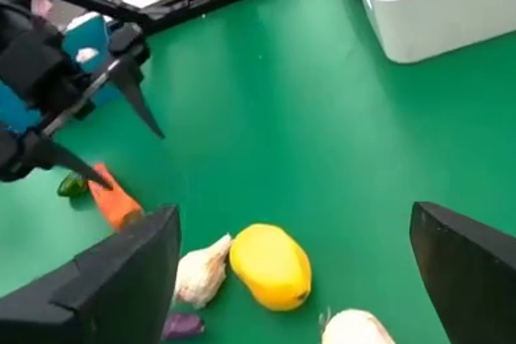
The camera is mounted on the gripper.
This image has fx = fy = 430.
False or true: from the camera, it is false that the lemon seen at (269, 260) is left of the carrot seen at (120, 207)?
true

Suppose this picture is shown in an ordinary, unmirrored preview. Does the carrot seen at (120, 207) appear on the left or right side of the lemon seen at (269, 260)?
left

